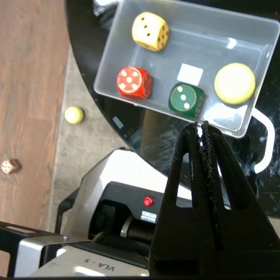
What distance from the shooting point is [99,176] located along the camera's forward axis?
726 mm

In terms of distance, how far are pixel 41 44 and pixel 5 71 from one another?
0.219m

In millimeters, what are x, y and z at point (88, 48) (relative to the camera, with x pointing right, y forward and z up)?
(-102, 531, 187)

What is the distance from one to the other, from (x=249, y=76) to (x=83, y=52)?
1.115ft

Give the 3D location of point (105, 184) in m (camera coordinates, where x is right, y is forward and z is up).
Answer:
(-0.094, 0.720, -0.123)

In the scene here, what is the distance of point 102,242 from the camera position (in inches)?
23.45

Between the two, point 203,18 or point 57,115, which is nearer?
point 203,18

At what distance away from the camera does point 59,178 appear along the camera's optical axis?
1.084m

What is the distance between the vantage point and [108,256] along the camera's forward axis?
0.491 metres

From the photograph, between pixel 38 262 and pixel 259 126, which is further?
pixel 38 262

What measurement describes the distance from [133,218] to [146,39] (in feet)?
1.703

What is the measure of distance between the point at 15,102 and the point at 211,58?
99.4 cm

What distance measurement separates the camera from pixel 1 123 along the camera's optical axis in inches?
47.60

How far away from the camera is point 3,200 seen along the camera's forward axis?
1217mm

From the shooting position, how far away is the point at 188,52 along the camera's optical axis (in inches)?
17.70

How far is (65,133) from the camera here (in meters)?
1.063

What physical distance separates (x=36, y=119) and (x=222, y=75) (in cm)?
94.1

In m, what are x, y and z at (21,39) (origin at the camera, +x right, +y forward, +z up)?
(-0.501, 1.156, 0.431)

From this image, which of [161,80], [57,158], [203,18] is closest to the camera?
[203,18]

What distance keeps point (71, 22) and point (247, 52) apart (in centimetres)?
36.1

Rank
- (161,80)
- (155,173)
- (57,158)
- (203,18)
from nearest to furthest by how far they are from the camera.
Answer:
(203,18)
(161,80)
(155,173)
(57,158)

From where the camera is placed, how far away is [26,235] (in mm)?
542

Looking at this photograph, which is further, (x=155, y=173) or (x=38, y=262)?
(x=155, y=173)
